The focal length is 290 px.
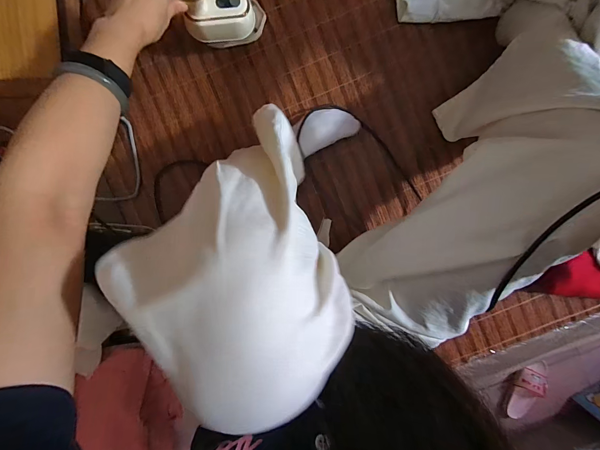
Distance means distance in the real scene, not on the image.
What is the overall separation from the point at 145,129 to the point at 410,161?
53.8 cm

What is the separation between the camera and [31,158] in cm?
24.5

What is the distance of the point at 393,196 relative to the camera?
59.6 cm

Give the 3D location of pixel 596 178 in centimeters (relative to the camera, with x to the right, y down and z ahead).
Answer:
(26.4, -4.2, 25.9)

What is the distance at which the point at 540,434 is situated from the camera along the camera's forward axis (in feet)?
2.97

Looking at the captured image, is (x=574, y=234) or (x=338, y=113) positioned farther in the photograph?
(x=338, y=113)

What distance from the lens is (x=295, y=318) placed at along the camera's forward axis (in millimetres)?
163

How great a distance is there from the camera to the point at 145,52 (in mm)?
572

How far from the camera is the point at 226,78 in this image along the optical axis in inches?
22.83

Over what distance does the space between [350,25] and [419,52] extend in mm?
150

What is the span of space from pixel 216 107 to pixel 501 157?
0.50m

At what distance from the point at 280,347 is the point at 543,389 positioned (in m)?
1.16

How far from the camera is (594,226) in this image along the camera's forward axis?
27.3 cm

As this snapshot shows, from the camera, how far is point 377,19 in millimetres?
571

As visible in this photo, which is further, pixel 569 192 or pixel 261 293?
pixel 569 192

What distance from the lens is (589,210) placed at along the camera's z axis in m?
0.26

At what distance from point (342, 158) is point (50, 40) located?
0.59 m

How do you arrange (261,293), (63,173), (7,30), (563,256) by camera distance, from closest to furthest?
(261,293) < (63,173) < (563,256) < (7,30)

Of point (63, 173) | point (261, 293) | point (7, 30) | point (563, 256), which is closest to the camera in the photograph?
point (261, 293)

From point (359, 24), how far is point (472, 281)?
0.52 m

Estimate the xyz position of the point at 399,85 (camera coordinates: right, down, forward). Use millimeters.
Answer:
(203, -285, 593)

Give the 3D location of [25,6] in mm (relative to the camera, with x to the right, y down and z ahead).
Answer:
(-491, -391, 520)

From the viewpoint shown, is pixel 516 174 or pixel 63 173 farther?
pixel 516 174
